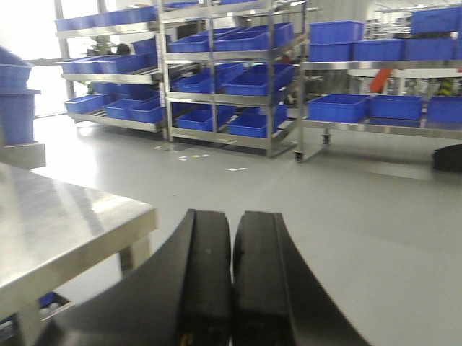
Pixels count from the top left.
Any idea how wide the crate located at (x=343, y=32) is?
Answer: Around 0.14 m
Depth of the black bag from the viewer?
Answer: Around 2.62 m
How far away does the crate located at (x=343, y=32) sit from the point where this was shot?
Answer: Around 2.56 m
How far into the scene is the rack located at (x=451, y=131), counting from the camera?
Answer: Around 2.36 m
